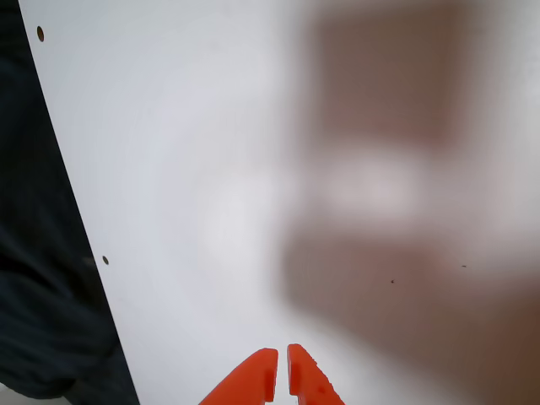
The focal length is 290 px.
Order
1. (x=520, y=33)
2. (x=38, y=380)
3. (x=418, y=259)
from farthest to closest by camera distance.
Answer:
(x=38, y=380) > (x=418, y=259) > (x=520, y=33)

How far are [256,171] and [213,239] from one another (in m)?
0.047

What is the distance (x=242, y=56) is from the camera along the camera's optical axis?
10.2 cm

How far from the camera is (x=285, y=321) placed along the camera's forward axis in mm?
142

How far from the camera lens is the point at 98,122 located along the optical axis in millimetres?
157

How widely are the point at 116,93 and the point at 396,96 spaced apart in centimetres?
12.5

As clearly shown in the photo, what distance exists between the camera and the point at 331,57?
8.9 centimetres

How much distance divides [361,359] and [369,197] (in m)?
0.075

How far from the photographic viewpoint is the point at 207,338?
0.184 m

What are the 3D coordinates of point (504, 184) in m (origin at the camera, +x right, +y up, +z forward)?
(0.064, 0.006, 0.079)

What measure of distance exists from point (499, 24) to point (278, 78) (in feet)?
0.196

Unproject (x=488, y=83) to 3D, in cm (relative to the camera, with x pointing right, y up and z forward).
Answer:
(5.5, 3.1, 7.3)

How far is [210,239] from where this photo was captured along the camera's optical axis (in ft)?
0.483

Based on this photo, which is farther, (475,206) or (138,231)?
(138,231)

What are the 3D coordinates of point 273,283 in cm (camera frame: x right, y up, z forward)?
(0.3, -3.6, 13.6)

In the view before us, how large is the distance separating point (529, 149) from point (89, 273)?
15.25 inches

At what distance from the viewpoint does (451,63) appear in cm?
7.5

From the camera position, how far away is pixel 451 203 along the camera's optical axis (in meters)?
0.087

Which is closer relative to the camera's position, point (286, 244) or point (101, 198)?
point (286, 244)

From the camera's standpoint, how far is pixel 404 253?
100 millimetres

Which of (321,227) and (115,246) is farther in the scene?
(115,246)

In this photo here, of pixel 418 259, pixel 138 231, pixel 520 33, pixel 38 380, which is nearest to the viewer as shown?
pixel 520 33

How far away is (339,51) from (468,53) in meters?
0.033
